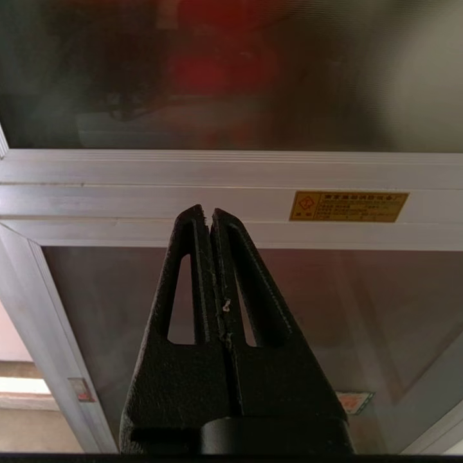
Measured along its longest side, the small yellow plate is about 9.3 cm.
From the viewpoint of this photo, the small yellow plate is 35.0 cm away.
